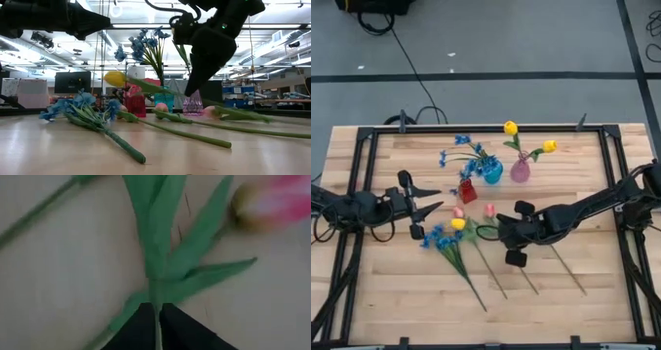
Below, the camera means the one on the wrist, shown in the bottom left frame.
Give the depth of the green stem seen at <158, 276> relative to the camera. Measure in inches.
roughly 6.3 in
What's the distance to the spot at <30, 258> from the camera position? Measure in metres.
roughly 0.153 m
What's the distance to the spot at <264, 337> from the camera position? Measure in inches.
roughly 6.6 in
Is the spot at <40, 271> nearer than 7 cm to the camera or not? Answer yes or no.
no
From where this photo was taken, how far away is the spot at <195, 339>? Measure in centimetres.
roughly 7.2 cm
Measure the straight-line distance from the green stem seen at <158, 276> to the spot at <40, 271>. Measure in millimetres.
roughly 73 mm
